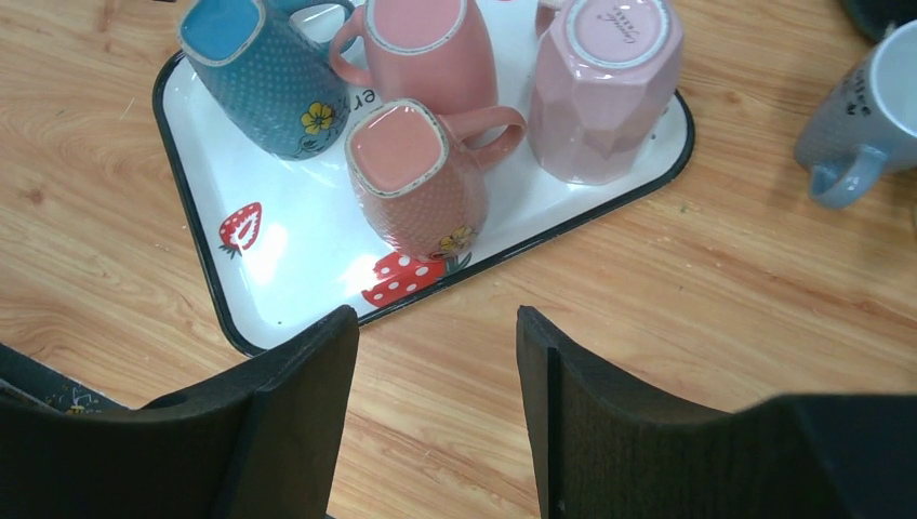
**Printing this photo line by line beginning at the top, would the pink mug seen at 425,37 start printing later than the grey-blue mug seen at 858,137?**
no

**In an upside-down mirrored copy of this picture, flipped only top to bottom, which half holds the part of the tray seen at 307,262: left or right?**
left

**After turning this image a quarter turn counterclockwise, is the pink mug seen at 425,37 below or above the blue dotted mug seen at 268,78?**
above

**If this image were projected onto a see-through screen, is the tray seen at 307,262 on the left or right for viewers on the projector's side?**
left

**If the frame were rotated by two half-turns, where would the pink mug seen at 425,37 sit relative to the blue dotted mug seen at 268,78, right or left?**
right

